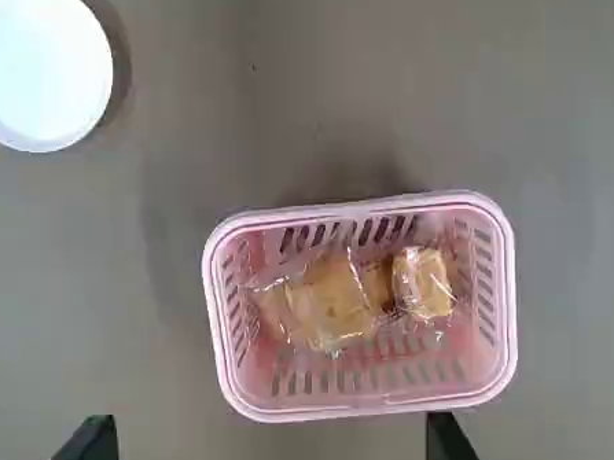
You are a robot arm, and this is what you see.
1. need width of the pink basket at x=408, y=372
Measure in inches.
The pink basket at x=408, y=372: about 7.3 in.
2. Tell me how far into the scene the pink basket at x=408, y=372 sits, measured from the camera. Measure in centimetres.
49.9 cm from the camera.
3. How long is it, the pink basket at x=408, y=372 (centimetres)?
My estimate is 27.0 cm.
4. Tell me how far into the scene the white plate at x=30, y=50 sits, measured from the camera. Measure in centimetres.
Roughly 58.8 cm from the viewpoint.
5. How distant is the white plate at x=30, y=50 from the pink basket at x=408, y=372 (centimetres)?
My estimate is 53.1 cm.
